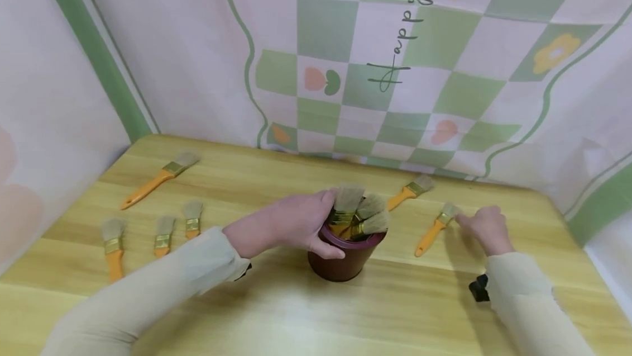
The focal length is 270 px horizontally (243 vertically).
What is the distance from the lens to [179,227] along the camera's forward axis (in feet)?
1.571

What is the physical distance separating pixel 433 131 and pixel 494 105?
10.8cm

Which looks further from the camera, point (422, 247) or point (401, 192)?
point (401, 192)

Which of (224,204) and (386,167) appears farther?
(386,167)

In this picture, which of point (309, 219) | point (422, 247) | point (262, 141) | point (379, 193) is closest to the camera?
point (309, 219)

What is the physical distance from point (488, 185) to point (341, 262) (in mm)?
473

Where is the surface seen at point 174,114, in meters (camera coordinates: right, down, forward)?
(-0.323, -0.161, 0.617)

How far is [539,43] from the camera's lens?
1.209 feet

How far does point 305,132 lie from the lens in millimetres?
583

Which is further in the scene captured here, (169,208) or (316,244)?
(169,208)

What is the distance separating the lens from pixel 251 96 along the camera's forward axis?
1.788 feet

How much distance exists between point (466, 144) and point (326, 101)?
300 millimetres

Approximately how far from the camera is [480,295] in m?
0.398

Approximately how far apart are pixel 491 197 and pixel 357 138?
0.364m

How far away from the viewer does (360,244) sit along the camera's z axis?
1.164 feet

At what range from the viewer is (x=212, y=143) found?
2.181 ft

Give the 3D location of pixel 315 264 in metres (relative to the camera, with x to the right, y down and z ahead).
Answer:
(-0.001, 0.163, 0.452)

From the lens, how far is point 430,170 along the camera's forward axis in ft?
2.177

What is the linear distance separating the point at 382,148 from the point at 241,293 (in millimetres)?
413

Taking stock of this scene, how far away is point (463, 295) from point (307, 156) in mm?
446

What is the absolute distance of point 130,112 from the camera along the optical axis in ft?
1.885

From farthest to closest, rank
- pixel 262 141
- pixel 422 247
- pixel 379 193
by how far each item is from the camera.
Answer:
pixel 262 141
pixel 379 193
pixel 422 247

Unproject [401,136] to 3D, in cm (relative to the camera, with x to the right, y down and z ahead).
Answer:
(17.3, -9.4, 54.0)
